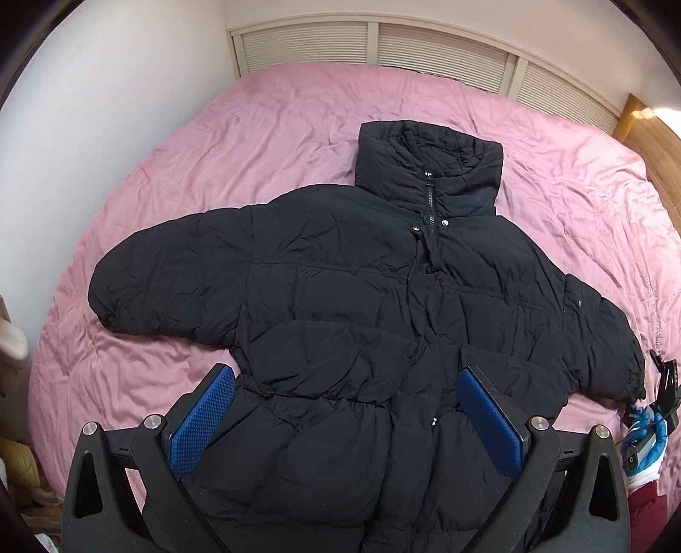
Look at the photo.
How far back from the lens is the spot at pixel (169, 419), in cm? 6.5 cm.
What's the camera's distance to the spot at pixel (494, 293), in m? 0.330 m.
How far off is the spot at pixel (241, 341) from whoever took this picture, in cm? 29.3 cm.
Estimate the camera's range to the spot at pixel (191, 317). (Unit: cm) 30.5 cm.
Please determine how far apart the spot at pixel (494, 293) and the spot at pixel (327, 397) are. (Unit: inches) 10.4 in.
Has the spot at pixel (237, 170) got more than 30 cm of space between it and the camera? Yes.
